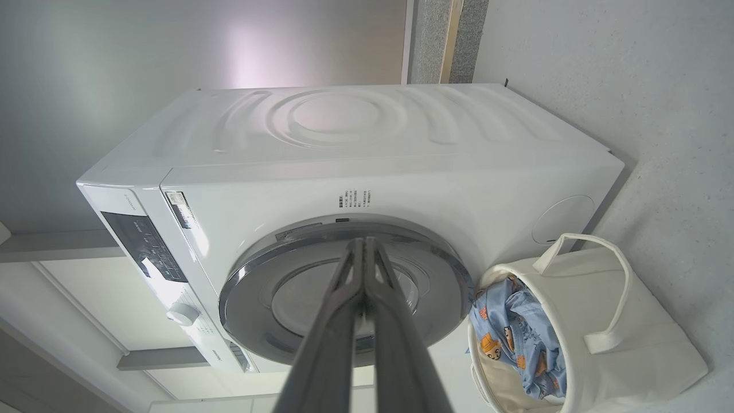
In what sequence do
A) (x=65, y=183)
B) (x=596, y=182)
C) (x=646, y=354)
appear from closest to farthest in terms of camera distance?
(x=646, y=354) → (x=596, y=182) → (x=65, y=183)

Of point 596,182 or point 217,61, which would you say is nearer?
point 596,182

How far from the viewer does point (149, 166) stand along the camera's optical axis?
426 millimetres

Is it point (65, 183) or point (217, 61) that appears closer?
point (217, 61)

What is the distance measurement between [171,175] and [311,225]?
0.213m

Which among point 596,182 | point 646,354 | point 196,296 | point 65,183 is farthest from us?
point 65,183

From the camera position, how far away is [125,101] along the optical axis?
1.135 metres

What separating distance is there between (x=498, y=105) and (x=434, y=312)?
0.478 meters

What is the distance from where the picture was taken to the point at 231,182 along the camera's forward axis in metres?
0.393

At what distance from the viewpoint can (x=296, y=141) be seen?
482mm

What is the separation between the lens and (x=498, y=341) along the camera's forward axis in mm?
508

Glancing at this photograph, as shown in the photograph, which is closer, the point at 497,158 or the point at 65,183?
the point at 497,158

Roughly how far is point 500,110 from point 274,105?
493 mm

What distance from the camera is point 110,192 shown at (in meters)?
0.393

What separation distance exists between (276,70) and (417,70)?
1.926ft

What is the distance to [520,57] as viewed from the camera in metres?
0.720

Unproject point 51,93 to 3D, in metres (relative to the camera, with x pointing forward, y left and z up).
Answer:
(1.088, 1.286, 0.463)

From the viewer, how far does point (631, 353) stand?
0.349m

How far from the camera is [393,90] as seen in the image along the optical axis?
2.302 ft

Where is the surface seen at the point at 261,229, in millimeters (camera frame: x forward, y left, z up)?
(446, 162, -39)

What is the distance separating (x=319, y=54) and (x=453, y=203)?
39.71 inches

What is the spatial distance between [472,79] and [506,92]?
0.279m

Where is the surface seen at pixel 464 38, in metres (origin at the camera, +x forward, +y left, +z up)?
(0.888, -0.322, 0.536)
